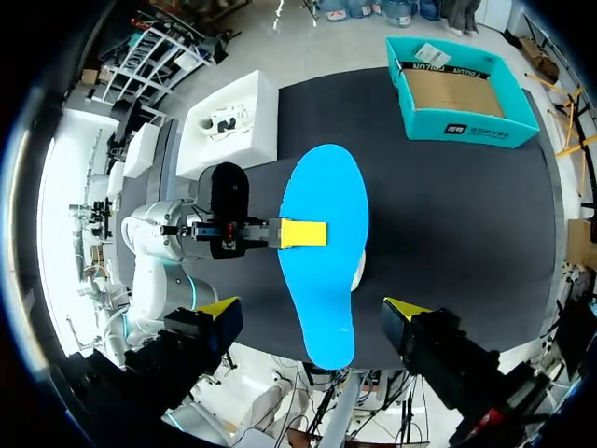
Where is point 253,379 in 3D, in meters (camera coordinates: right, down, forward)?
(-0.656, 1.650, 1.625)

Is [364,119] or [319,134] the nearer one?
[364,119]

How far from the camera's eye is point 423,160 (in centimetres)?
44.0

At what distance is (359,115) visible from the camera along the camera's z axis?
0.50m

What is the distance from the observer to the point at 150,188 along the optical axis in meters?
0.94

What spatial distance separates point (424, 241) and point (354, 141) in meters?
0.33

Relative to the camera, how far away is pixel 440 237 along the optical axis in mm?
430

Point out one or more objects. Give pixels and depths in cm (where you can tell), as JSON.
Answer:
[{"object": "insole", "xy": [321, 252], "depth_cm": 18.1}, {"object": "shoebox", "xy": [462, 93]}]

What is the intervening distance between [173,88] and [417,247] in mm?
4504

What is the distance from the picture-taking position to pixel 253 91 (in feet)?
1.75

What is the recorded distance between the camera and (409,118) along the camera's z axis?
370 millimetres

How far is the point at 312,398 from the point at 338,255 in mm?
1888

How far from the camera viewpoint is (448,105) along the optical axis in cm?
39.4

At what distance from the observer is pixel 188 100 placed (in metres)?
2.05

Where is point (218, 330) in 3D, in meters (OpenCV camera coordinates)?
(-0.045, 0.049, 0.078)

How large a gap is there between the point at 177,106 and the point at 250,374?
394.8cm

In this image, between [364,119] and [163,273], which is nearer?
[163,273]

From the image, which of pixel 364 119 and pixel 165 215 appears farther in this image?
pixel 364 119
